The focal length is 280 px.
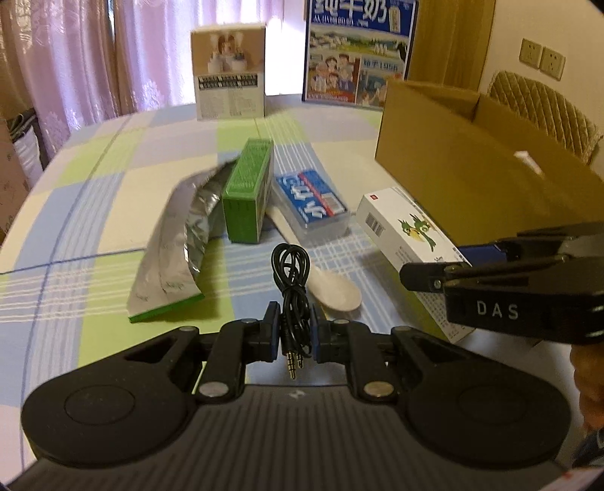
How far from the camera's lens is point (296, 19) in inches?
39.96

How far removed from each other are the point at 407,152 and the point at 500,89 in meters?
0.700

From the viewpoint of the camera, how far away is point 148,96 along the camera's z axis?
1.133 metres

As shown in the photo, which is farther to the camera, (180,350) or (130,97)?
(130,97)

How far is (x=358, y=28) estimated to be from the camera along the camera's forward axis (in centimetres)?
44.4

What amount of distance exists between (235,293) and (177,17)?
141.0 cm

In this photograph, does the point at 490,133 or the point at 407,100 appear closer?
the point at 407,100

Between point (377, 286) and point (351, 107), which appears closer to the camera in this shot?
point (377, 286)

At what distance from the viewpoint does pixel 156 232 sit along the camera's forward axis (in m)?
0.221

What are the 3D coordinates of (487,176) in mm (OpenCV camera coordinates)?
(180, -61, 218)

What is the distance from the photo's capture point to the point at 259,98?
472 millimetres

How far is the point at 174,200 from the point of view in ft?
0.745

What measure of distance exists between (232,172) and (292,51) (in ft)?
4.054

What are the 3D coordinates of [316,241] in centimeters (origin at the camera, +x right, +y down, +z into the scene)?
(1.9, 0.1, 27.9)

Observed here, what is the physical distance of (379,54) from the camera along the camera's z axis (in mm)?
479

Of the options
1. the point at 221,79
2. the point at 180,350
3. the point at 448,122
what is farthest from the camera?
the point at 221,79

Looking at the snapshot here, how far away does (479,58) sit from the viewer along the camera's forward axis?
0.672 meters

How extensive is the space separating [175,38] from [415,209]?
4.684ft

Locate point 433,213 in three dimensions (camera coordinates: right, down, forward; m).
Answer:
(0.164, -0.033, 0.311)

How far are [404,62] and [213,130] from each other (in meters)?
0.421

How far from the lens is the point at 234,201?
0.790 feet

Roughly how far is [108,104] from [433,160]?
1463 millimetres

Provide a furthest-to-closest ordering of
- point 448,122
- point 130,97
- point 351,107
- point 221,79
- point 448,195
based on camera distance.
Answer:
point 130,97
point 351,107
point 221,79
point 448,195
point 448,122
